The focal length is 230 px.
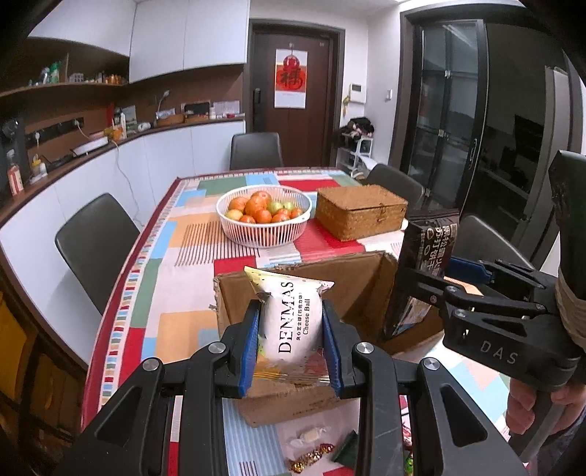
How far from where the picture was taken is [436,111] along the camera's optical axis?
1225 millimetres

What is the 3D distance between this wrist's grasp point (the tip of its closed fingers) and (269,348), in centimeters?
3.5

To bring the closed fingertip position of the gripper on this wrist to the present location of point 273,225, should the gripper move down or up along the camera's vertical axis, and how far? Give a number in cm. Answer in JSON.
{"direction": "up", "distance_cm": 8.8}

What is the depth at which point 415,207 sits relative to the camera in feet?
2.395

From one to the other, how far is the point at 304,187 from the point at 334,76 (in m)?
1.830

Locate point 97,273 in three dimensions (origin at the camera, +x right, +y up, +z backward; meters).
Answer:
(-0.645, -0.082, -0.545)

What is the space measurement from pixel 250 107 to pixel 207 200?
157.4 centimetres

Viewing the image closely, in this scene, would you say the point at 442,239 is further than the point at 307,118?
No

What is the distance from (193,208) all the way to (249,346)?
74.5cm

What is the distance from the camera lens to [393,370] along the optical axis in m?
0.063

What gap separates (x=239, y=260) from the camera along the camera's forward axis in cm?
50.9

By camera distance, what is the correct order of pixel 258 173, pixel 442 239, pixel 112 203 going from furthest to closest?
1. pixel 258 173
2. pixel 112 203
3. pixel 442 239

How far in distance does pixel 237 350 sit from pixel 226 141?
1942 millimetres

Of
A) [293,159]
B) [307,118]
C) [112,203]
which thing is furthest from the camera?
[293,159]

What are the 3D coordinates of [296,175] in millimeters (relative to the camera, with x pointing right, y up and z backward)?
(27, 352, -1046)

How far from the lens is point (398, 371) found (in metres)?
0.068

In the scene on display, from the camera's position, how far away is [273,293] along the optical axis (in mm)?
106

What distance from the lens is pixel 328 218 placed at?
2.016 feet

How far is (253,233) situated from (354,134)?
191.1 cm

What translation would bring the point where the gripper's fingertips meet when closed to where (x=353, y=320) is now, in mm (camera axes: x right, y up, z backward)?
(109, -88, -236)

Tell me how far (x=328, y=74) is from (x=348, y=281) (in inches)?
98.67

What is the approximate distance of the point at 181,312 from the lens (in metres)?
0.375

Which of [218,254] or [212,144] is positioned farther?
[212,144]

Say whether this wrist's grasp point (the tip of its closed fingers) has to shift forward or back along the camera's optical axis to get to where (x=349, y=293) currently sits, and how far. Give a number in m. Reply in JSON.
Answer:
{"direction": "forward", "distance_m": 0.197}

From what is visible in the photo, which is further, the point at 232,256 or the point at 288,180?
the point at 288,180

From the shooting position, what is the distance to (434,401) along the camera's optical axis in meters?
0.045

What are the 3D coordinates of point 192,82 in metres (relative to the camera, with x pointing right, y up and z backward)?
(-0.894, 1.517, -1.485)
